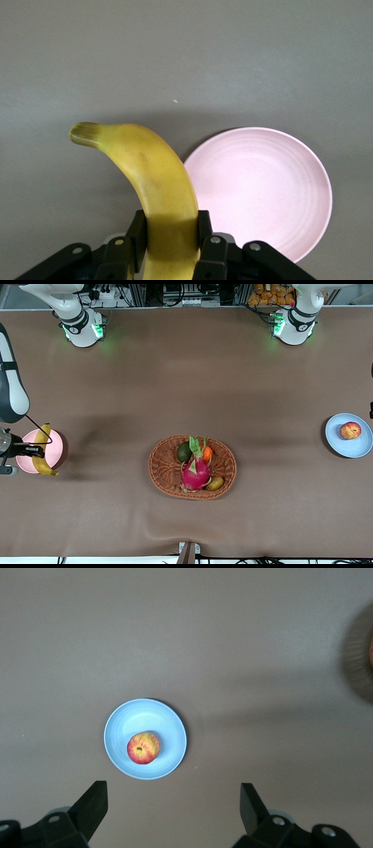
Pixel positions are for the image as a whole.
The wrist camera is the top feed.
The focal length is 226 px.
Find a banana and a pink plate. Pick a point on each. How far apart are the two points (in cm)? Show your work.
Banana: at (157, 181), depth ≈ 14.1 cm
Pink plate: at (263, 189), depth ≈ 29.9 cm
Gap in the image plane ≈ 12.5 cm
Depth gap = 29.9 - 14.1 = 15.8 cm
Distance = sqrt(gap in the image plane^2 + depth gap^2) = sqrt(12.5^2 + 15.8^2) = 20.1 cm
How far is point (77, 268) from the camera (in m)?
0.101
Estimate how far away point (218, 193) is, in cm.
30.2
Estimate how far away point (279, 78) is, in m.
0.283
